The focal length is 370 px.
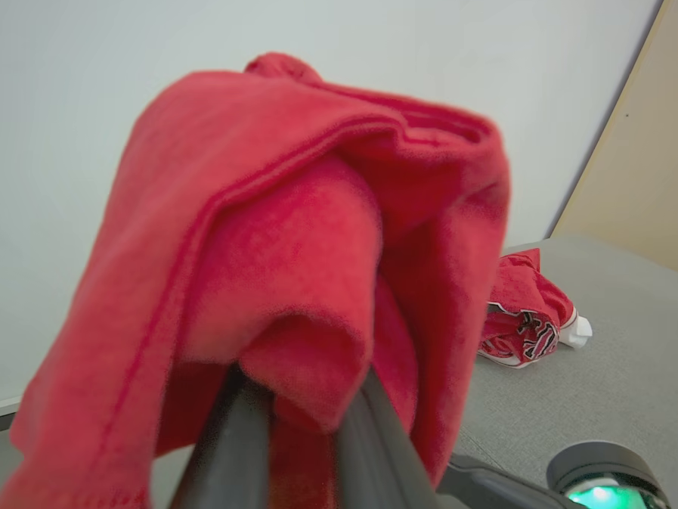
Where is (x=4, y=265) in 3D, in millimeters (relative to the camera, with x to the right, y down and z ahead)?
(-501, 15, 482)

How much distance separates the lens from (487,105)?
1007 millimetres

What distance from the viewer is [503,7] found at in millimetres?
885

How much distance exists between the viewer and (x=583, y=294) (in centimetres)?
74.2

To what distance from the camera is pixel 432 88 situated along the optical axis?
0.866 m

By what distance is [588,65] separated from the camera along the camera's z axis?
1.236 meters

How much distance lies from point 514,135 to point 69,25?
3.680 feet

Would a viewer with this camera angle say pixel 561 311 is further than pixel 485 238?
Yes

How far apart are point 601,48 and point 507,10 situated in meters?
0.559

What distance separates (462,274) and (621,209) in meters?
1.561

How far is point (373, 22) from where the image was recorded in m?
0.697

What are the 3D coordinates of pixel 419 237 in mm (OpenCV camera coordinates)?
(19, -4, 92)

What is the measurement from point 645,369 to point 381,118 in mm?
679

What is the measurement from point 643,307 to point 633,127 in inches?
33.36

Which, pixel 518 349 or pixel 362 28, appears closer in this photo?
pixel 518 349

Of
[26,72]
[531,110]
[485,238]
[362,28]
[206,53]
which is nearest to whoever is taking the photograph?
[485,238]

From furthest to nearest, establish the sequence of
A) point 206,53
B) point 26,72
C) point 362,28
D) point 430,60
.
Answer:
1. point 430,60
2. point 362,28
3. point 206,53
4. point 26,72

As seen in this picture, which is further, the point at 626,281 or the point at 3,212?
the point at 626,281

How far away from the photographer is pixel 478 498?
0.129 m

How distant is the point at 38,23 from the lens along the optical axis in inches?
15.84

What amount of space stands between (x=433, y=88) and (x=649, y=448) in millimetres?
747

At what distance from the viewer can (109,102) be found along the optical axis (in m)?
0.487

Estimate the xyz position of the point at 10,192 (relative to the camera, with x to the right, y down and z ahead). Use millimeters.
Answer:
(-458, -88, 452)
